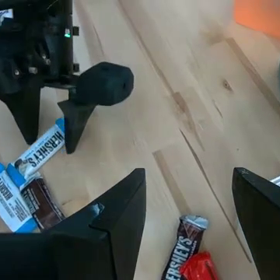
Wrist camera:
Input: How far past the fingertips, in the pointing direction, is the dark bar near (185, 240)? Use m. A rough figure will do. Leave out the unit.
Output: 0.11
